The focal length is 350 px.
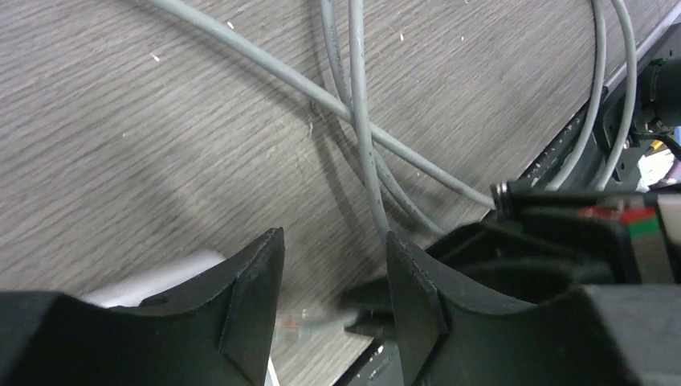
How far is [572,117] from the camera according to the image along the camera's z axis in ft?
0.93

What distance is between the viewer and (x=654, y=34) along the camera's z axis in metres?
0.34

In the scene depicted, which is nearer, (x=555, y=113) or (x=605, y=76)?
(x=555, y=113)

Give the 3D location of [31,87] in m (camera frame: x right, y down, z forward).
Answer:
(-0.106, -0.037, 0.118)

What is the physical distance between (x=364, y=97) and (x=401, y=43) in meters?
0.05

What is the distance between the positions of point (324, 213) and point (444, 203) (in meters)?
0.08

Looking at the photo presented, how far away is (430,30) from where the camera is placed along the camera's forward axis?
0.20 m

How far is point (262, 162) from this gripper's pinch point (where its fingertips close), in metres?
0.05

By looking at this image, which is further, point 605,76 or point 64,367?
point 605,76

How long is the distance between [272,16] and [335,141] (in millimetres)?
64

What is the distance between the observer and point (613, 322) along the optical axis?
0.03 metres

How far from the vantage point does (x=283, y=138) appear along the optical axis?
6.43 inches

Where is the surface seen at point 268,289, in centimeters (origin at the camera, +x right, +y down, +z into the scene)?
(-2.4, 3.1, 11.4)

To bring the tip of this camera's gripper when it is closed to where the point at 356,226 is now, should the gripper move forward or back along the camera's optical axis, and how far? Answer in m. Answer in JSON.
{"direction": "forward", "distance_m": 0.036}

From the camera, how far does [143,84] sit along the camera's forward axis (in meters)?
0.13

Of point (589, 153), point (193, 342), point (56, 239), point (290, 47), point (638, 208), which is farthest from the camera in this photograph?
point (589, 153)

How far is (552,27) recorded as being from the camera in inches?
10.46

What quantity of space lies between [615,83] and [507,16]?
15.6 centimetres

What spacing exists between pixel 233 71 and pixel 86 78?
54mm

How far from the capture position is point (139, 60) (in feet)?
0.44

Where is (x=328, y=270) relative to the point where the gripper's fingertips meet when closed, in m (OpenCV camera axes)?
(-0.003, 0.021, 0.029)

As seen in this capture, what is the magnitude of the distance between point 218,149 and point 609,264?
140 millimetres

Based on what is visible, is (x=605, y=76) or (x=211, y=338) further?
(x=605, y=76)

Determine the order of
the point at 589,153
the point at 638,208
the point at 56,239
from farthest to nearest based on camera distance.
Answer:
1. the point at 589,153
2. the point at 56,239
3. the point at 638,208

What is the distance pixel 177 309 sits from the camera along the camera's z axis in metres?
0.06

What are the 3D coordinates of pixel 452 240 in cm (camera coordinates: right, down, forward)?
(5.5, 2.2, 17.1)

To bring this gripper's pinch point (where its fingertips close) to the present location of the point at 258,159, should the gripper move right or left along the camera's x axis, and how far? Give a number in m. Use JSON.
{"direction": "left", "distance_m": 0.035}
